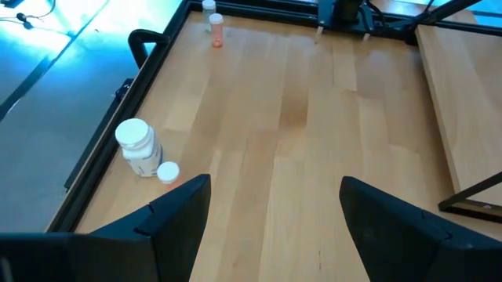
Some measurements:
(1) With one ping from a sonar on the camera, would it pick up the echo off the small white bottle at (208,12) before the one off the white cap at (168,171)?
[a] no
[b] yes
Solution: [a] no
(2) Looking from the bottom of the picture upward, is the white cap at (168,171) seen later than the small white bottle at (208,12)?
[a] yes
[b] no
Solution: [b] no
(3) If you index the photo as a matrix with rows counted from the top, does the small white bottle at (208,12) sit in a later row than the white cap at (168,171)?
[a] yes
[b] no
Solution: [b] no
